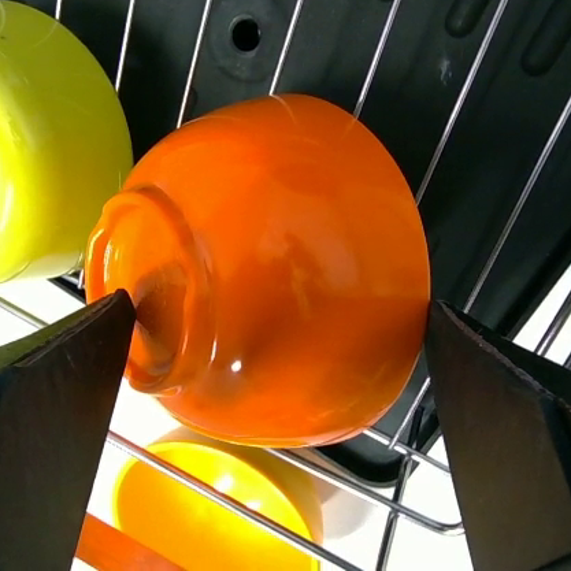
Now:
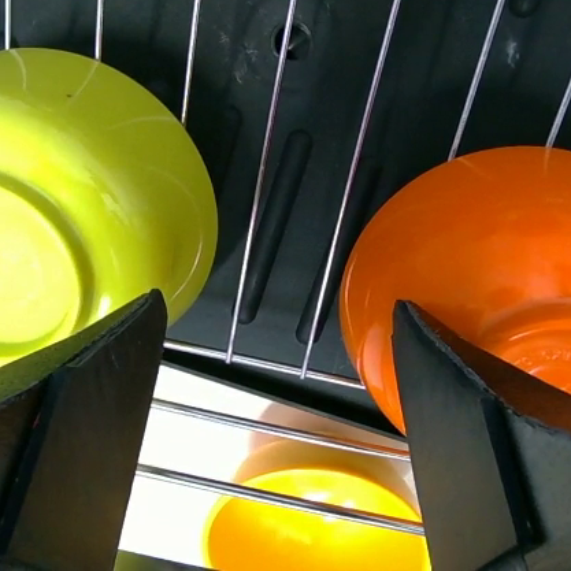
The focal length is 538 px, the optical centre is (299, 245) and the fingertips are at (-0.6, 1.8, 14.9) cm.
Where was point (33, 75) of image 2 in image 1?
[9, 25]
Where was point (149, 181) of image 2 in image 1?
[59, 126]
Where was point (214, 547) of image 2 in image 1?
[122, 506]
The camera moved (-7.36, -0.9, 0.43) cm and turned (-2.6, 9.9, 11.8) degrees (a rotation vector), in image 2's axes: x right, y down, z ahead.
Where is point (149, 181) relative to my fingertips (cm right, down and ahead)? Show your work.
Match in image 1: (59, 126)
Lens distortion: small
Without the rotation = (59, 126) rotated by (2.6, -9.9, -11.8) degrees = (-91, 154)
Parallax in x = -91 - 149 = -240 px
Pixels from centre = -91 - 299 = -390 px
Depth = (focal length · move right - pixels from centre · move ahead) / parallax = (538 · (-7.36) - (-390) · 0.43) / (-240) = (-3959.68 - (-167.7)) / (-240) = -3791.98 / (-240) = 15.8 cm
Right of the camera = (x - centre x) · depth / focal length = (149 - 299) · 15.8 / 538 = -4.4 cm
Down from the camera = (y - centre y) · depth / focal length = (181 - 245) · 15.8 / 538 = -1.9 cm
Offset = (right, down, depth) - fingertips = (-4.4, -1.9, 15.8) - (-0.6, 1.8, 14.9) = (-3.8, -3.7, 0.9) cm
Between the fingers? no
